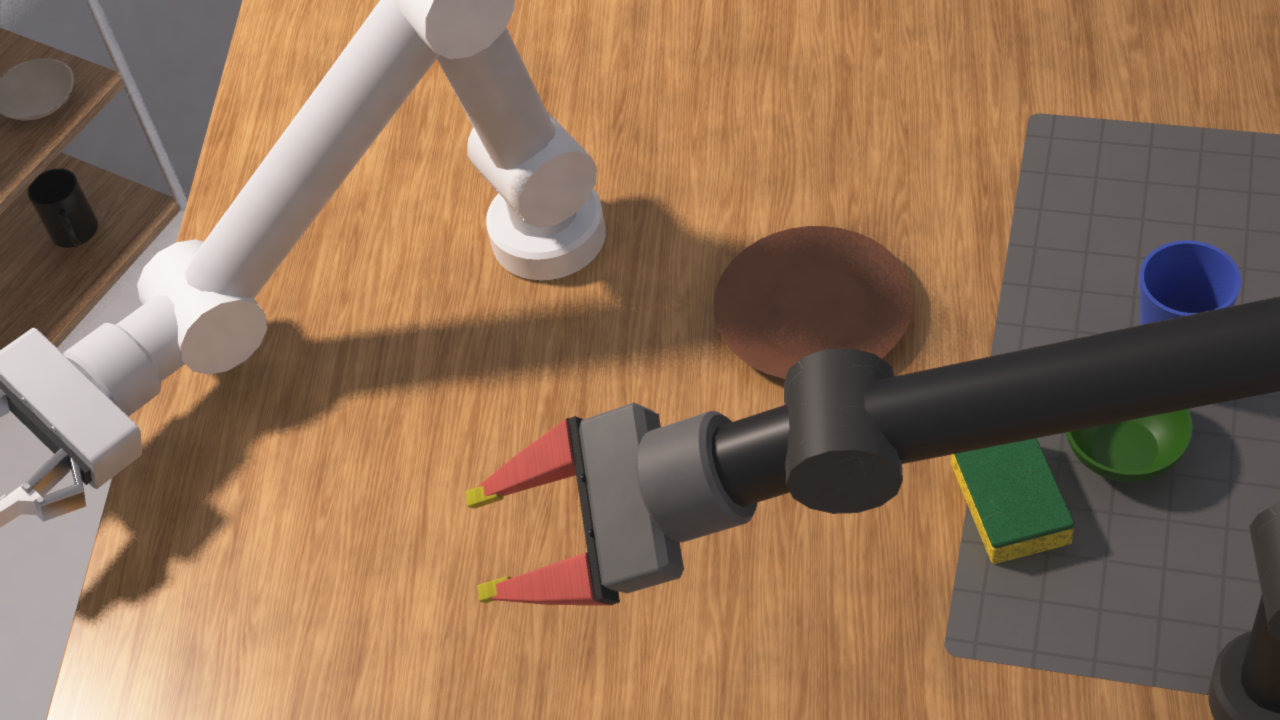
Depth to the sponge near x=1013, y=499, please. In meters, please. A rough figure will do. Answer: 1.4
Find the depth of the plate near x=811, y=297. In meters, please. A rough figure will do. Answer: 1.6
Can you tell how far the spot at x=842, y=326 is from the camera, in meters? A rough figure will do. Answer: 1.6
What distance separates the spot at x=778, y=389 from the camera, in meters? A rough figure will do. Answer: 1.5
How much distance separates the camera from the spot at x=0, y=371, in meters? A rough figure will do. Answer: 1.5
